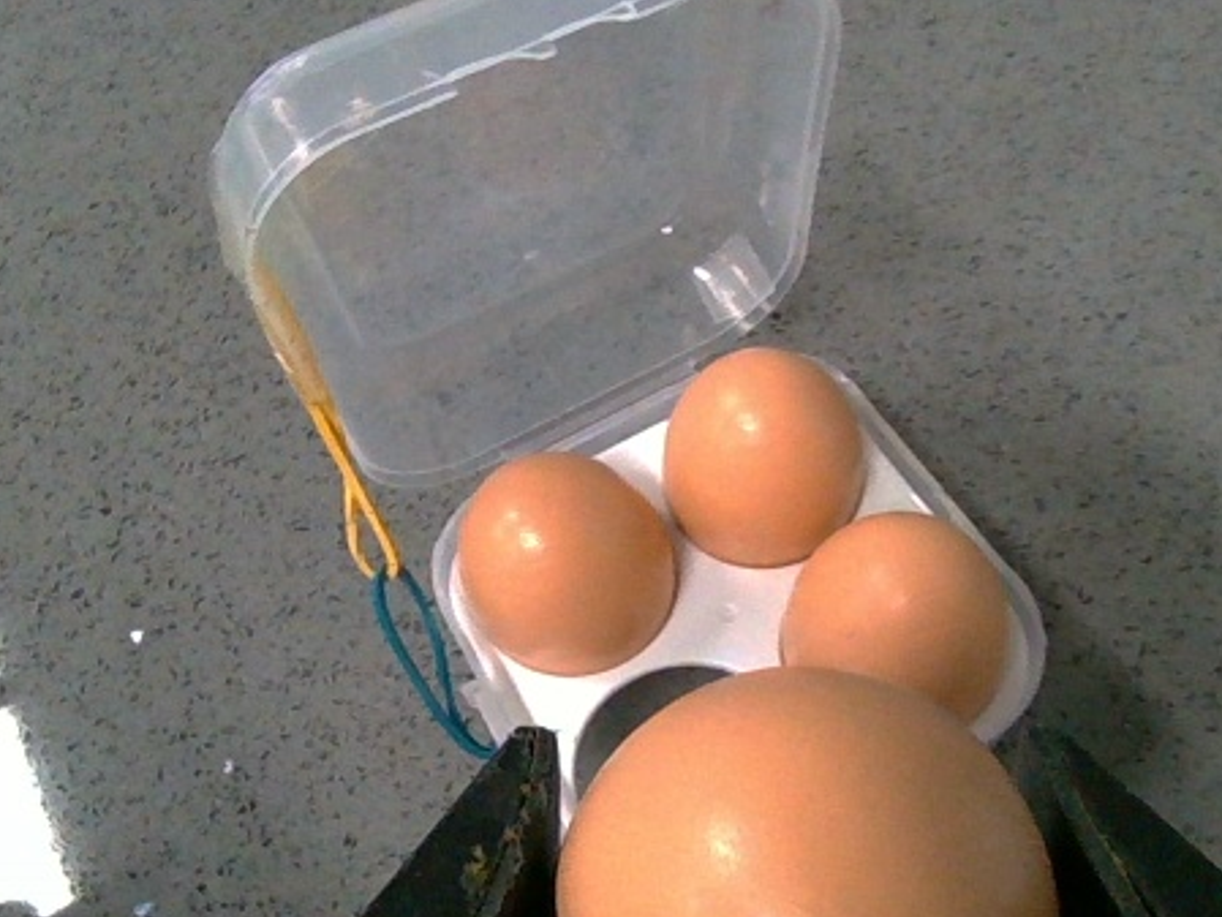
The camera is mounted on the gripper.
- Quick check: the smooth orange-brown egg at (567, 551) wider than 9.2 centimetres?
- No.
